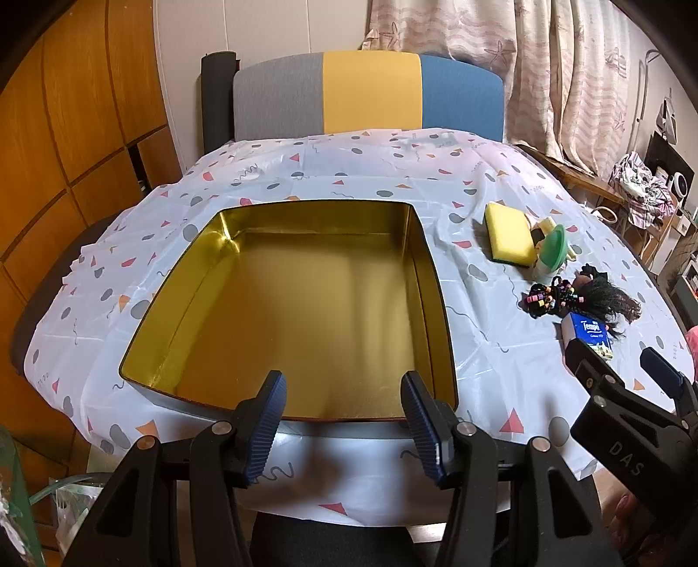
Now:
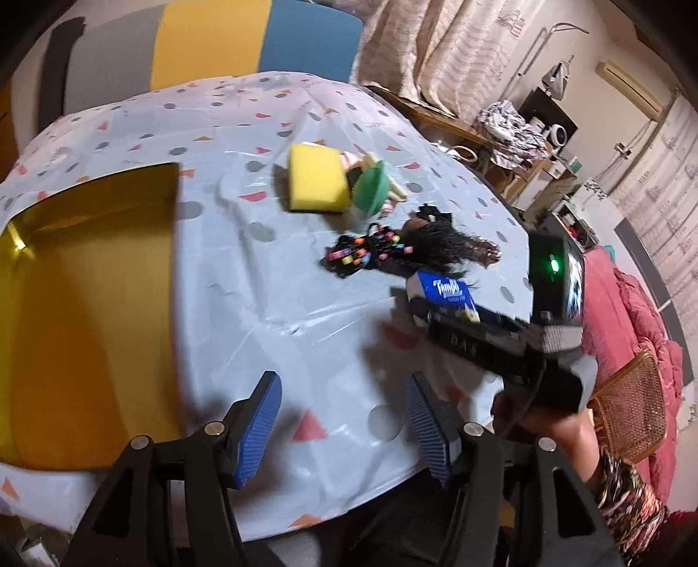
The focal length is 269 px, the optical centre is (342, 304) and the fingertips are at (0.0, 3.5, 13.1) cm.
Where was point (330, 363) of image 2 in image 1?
[531, 379]
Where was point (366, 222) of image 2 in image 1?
[549, 275]
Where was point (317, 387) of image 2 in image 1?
[521, 395]
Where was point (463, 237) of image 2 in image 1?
[617, 291]
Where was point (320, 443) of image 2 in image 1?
[518, 435]
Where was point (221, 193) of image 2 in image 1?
[439, 237]
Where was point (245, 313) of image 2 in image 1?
[475, 331]
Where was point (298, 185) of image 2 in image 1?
[499, 239]
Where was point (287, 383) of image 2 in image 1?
[504, 388]
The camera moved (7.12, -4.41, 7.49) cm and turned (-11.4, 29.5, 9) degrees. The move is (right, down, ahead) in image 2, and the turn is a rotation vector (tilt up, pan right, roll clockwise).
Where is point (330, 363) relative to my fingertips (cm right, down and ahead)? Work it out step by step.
Match in image 1: (531, 379)
Lens distortion: too large to triangulate
Estimated depth ~ 21.1 cm
Right of the camera = (x - centre x) * depth / focal length = (330 - 342) * 21.1 / 269 = -0.9 cm
Down from the camera = (y - centre y) * depth / focal length = (363 - 304) * 21.1 / 269 = 4.6 cm
Offset = (right, down, depth) - fingertips = (-0.9, 4.6, 21.1) - (0.0, 3.5, 13.1) = (-0.9, 1.1, 8.0) cm
Between the fingers? no
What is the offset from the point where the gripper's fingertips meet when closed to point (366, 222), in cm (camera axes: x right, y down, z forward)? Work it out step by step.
Match in image 1: (549, 275)
Lens distortion: too large to triangulate
Estimated depth ~ 30.3 cm
Right of the camera ~ 2.8 cm
Down from the camera ~ -9.6 cm
Offset = (right, down, depth) - fingertips = (2.8, -9.6, 30.3) - (0.0, 3.5, 13.1) = (2.8, -13.1, 17.2) cm
Between the fingers? no
